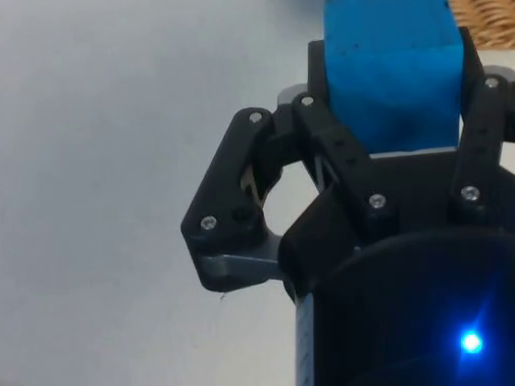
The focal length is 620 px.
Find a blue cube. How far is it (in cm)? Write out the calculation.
Position in the image: (394, 63)
Endpoints: (326, 77), (462, 64)
Apparent size = √((462 − 326)² + (77 − 64)²) = 137 px
True size ≈ 4.1 cm
Depth = focal length × true size ÷ apparent size = 620 × 4.1 ÷ 137 = 18.6 cm
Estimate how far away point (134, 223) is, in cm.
49.4
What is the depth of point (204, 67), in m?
0.426
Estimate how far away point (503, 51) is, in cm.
43.4
